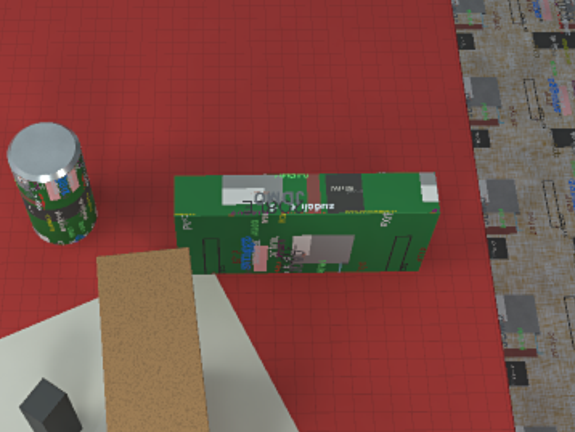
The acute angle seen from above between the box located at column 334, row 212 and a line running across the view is 2°.
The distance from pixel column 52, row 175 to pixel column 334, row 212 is 252 millimetres.
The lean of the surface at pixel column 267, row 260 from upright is 0°.
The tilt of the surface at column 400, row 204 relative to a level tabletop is 3°.
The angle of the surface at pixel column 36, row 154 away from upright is 90°.
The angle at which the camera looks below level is 59°.
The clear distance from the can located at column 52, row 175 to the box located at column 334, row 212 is 87 millimetres.
